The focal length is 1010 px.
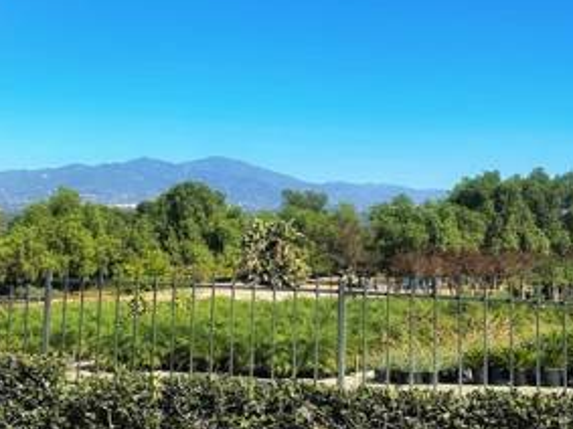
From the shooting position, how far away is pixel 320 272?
4113 centimetres

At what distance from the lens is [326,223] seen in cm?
4779

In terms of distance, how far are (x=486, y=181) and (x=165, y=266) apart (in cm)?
2715

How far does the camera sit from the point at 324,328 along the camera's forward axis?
1916cm

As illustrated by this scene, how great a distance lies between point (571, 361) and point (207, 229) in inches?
1018

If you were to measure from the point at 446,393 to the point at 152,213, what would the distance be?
121 feet

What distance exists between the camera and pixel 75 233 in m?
31.9

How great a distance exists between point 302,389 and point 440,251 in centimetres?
3368

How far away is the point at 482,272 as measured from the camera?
35977 mm

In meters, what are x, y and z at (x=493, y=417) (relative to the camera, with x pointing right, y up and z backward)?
(1.24, -1.23, -6.28)

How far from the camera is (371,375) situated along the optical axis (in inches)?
663

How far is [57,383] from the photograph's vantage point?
7.57 m

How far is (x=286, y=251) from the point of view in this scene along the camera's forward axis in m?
36.4

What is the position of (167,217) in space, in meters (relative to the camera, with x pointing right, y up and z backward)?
(-4.95, -0.11, -41.79)

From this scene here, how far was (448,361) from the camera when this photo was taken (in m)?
17.8

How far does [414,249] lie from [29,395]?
35.9m

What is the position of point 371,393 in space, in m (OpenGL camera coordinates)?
(0.55, -1.16, -6.68)
